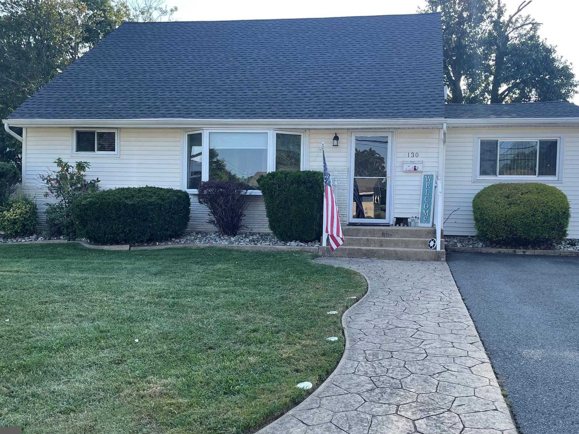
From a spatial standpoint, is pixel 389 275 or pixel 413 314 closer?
pixel 413 314

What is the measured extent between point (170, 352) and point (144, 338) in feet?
1.46

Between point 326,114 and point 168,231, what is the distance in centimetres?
439

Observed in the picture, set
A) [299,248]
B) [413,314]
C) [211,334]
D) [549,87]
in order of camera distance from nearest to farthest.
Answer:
[211,334] → [413,314] → [299,248] → [549,87]

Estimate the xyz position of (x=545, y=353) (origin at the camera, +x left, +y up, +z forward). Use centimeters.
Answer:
(-217, -116, 392)

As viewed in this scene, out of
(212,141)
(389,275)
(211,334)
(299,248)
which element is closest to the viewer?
(211,334)

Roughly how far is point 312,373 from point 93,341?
6.26 feet

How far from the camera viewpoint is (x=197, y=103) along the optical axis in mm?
11773

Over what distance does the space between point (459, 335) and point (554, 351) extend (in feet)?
2.59

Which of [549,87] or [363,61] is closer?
[363,61]

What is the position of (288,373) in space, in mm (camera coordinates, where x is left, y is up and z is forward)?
(6, -1116, 3421)

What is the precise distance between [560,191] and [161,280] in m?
8.40

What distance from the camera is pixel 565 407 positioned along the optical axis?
115 inches

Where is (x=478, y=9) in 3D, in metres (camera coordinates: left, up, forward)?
(-10.28, 11.27, 24.97)

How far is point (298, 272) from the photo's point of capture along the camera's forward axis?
7.26 meters

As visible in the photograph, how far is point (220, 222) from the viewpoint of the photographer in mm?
11009

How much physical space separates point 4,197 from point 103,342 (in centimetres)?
922

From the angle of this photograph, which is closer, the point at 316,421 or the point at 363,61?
the point at 316,421

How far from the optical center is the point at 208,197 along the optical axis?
10.8 meters

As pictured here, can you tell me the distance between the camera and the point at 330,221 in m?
9.00

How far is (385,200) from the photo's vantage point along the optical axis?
432 inches

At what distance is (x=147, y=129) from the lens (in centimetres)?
1183

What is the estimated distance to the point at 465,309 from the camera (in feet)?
17.4
